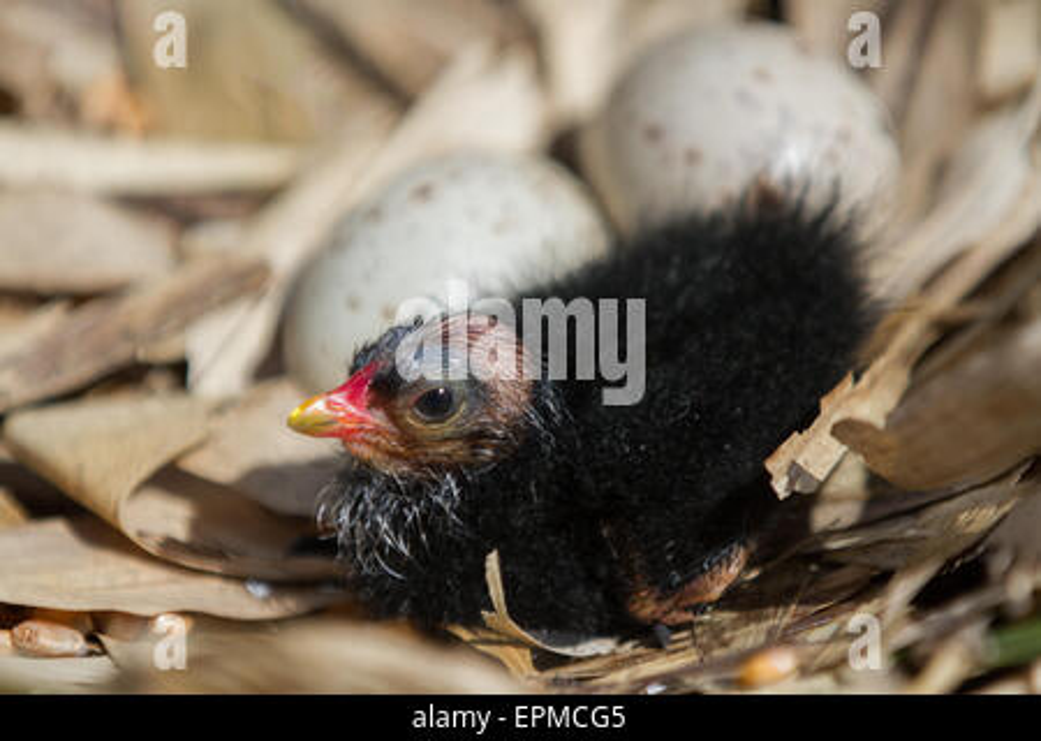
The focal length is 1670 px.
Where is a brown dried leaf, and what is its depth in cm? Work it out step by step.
Pixel: (313, 661)
Edge pixels: (114, 656), (521, 688)
Size in pixels = √((521 − 114)² + (688 − 656)²) = 408 px
True size ≈ 4.3 cm
Depth = focal length × true size ÷ size in pixels = 1670 × 4.3 ÷ 408 = 17.6 cm
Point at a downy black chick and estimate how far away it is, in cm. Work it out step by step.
Pixel: (591, 455)
Edge pixels: (350, 566), (864, 288)
Size in pixels = √((864 − 350)² + (566 − 288)²) = 584 px
True size ≈ 6.7 cm
Depth = focal length × true size ÷ size in pixels = 1670 × 6.7 ÷ 584 = 19.2 cm
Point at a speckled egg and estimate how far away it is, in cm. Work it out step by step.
Pixel: (436, 251)
Edge pixels: (285, 325), (579, 184)
Size in pixels = √((579 − 285)² + (325 − 184)²) = 326 px
True size ≈ 4.3 cm
Depth = focal length × true size ÷ size in pixels = 1670 × 4.3 ÷ 326 = 22.0 cm
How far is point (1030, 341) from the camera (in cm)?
16.6
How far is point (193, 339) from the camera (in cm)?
24.3
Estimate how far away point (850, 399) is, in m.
0.191
